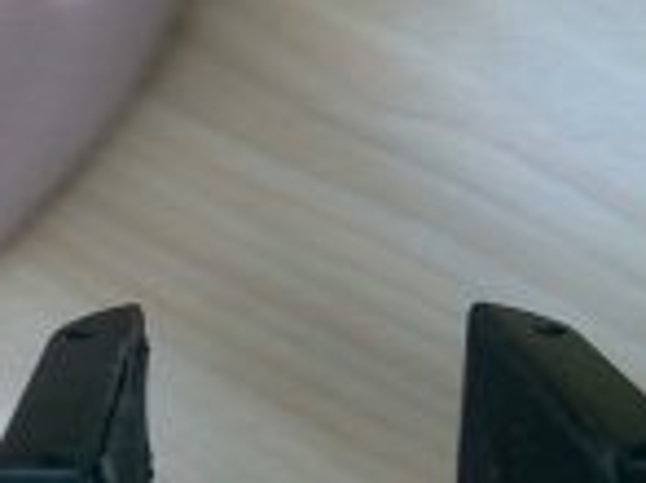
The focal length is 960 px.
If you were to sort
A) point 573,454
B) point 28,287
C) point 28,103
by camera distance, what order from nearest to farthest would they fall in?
point 573,454
point 28,103
point 28,287

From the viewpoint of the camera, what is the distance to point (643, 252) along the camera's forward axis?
210 mm

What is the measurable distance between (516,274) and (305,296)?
4.5 centimetres

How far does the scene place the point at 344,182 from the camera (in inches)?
8.15

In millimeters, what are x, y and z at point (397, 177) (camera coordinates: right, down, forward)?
(15, -13, 208)

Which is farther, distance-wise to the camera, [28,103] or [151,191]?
[151,191]

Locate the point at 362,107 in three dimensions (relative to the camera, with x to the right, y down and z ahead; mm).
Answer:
(8, -28, 210)

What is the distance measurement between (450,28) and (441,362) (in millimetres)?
72

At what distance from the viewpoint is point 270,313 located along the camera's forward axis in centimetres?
20.2

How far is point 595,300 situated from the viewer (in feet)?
0.68

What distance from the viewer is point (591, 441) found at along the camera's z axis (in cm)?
7.6

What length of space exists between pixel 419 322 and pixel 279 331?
30mm

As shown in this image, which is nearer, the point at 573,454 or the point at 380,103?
the point at 573,454

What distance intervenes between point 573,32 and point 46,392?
16.4 cm

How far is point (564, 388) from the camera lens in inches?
3.32

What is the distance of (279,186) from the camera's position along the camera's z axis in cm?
20.6

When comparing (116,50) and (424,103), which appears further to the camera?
(424,103)

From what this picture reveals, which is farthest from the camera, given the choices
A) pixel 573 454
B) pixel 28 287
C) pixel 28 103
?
pixel 28 287

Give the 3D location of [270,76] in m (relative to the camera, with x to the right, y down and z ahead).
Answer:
(-0.012, -0.035, 0.209)

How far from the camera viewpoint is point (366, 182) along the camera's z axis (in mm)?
207

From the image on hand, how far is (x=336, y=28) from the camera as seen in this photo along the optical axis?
0.694 feet
